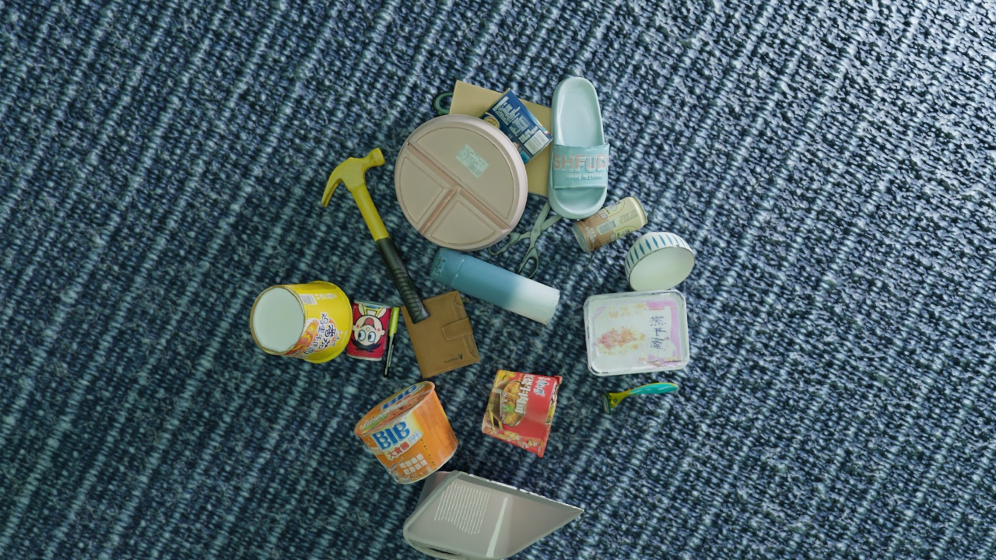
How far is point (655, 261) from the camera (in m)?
1.171
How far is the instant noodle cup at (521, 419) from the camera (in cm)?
118.5
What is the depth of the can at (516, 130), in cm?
116.8
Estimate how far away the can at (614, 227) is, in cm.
121.4
